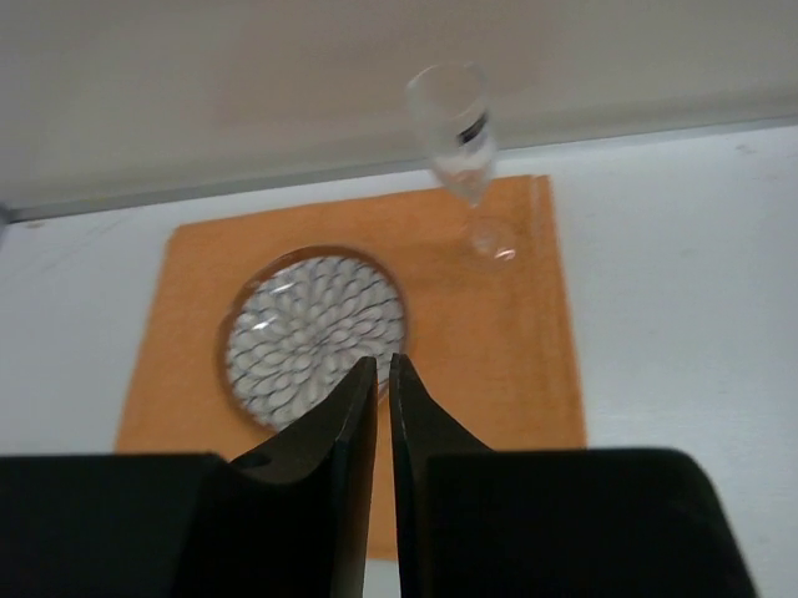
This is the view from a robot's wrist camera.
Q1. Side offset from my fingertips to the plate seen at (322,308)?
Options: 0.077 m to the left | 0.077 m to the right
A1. 0.077 m to the left

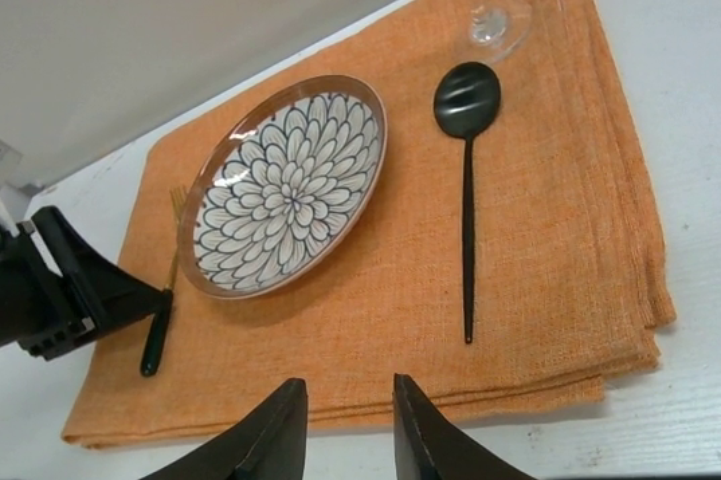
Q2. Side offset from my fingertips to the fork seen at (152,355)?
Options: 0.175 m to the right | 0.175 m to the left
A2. 0.175 m to the left

